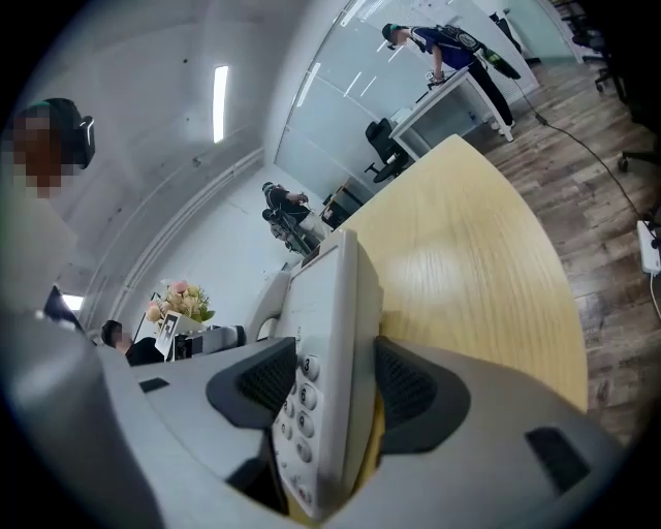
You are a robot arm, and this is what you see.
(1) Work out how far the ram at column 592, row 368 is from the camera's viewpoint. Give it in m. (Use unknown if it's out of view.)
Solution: unknown
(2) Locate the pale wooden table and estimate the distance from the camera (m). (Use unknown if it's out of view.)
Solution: column 466, row 258, 0.11m
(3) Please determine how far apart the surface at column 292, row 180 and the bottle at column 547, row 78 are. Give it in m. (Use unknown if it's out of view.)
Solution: unknown
